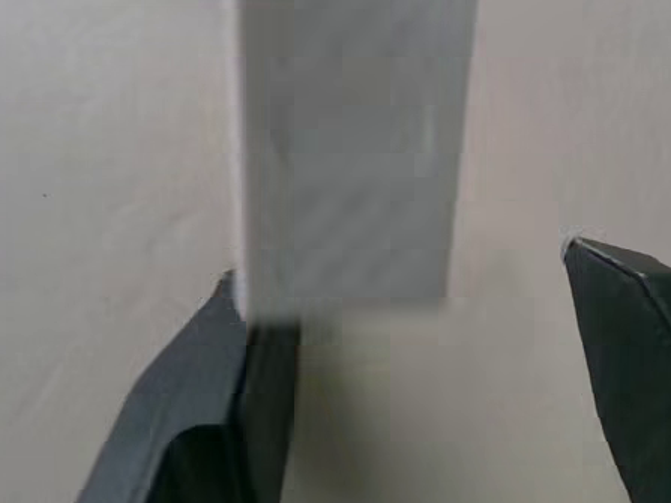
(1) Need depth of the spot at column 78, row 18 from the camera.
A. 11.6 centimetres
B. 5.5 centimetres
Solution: A
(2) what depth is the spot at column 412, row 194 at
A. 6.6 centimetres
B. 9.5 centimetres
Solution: A
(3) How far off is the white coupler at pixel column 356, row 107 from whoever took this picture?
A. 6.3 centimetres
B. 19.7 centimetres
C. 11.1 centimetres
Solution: A
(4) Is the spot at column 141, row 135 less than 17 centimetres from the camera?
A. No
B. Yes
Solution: B
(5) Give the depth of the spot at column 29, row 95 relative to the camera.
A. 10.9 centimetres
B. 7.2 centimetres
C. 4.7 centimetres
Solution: A
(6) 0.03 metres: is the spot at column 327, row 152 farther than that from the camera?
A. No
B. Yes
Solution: B
